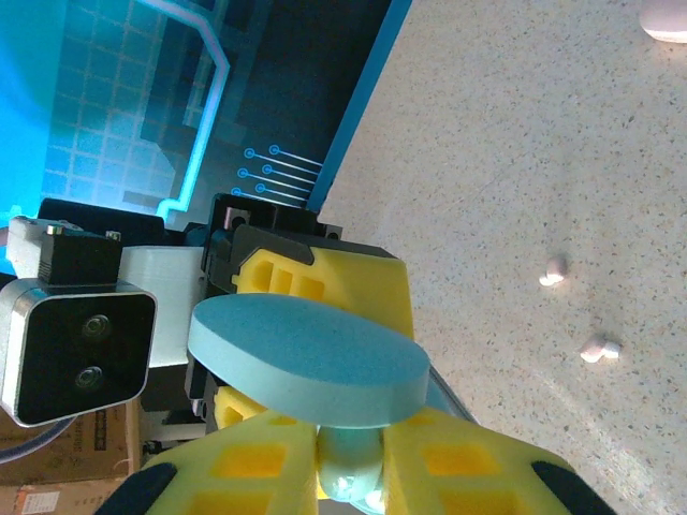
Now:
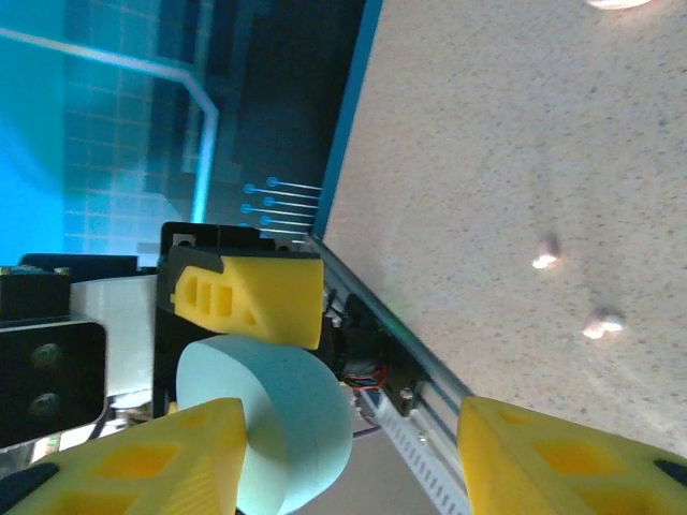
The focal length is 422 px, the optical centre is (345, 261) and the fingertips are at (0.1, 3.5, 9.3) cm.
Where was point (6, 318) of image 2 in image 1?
[54, 282]
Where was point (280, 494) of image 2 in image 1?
out of view
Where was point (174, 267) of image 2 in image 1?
[242, 247]
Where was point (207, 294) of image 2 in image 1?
[286, 284]
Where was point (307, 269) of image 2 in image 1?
[394, 270]
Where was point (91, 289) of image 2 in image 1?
[137, 256]
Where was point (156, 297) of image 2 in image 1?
[202, 272]
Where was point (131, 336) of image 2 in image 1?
[171, 309]
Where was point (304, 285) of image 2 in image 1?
[392, 287]
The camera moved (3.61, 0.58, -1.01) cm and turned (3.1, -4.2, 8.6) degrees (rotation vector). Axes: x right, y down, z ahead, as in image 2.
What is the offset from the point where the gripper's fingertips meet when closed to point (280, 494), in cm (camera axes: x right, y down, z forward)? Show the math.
Same point in image 1: out of view, so can't triangulate
Depth by eye ≈ 9.2 cm
Right of the camera = (x - centre x) · depth / focal length = (280 - 345) · 9.2 / 422 = -1.4 cm
Down from the camera = (y - centre y) · depth / focal length = (494 - 261) · 9.2 / 422 = 5.1 cm
From the fingertips = (right, down, depth) - fingertips = (-1.4, 5.1, 9.2) - (0.1, 3.5, 9.3) = (-1.5, 1.6, -0.1) cm
Would closing now pinch that exact spot? maybe
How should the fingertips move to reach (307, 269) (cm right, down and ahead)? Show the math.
Same point in image 1: (394, 270)
Lens distortion: small
With the camera's turn undone = (394, 270) rotated by (-3.1, 4.2, -8.6) degrees = (428, 283)
Parallax in x = 428 - 307 = 121 px
Pixels from centre = 428 - 345 = 83 px
Depth = (focal length · move right - pixels from centre · move ahead) / parallax = (422 · 3.61 - 83 · (-1.01)) / 121 = (1523.42 - (-83.83)) / 121 = 1607.25 / 121 = 13.3 cm
Right of the camera = (x - centre x) · depth / focal length = (307 - 345) · 13.3 / 422 = -1.2 cm
Down from the camera = (y - centre y) · depth / focal length = (269 - 261) · 13.3 / 422 = 0.3 cm
From the fingertips = (right, down, depth) - fingertips = (-1.2, 0.3, 13.3) - (0.1, 3.5, 9.3) = (-1.3, -3.2, 4.0) cm
Would closing now pinch that exact spot? no
